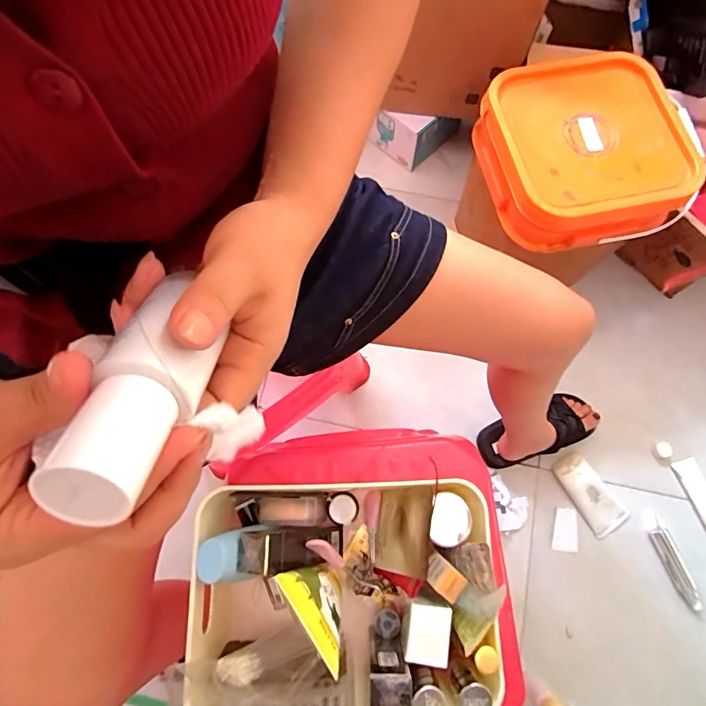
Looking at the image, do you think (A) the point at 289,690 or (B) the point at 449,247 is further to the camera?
(B) the point at 449,247

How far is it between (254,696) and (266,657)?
0.092 ft

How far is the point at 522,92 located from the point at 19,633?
972 millimetres

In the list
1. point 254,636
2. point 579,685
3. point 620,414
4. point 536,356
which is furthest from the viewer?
point 620,414

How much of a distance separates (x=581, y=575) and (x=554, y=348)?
603 millimetres

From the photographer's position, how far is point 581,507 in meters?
0.890

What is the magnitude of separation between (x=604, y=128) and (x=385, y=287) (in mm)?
576

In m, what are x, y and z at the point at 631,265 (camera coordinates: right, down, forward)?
(0.647, -0.204, 1.024)

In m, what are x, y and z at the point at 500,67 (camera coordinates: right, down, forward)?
(0.289, -0.559, 0.864)

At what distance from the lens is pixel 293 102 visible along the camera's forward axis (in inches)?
9.80

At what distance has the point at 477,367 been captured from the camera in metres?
0.965

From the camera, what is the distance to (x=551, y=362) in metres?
0.541

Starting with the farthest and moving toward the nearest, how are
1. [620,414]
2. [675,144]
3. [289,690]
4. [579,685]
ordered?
[620,414], [579,685], [675,144], [289,690]

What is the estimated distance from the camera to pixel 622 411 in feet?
3.217

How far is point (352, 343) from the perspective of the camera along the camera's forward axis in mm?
474

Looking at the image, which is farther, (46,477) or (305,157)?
(305,157)

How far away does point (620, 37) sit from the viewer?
863 mm

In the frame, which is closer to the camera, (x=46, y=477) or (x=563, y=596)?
(x=46, y=477)

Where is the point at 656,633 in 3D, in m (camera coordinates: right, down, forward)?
(0.569, 0.527, 0.834)

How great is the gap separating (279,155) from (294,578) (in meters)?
0.293

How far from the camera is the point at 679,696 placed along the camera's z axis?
807 millimetres

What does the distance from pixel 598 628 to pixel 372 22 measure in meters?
1.026

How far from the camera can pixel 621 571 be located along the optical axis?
87.2 centimetres
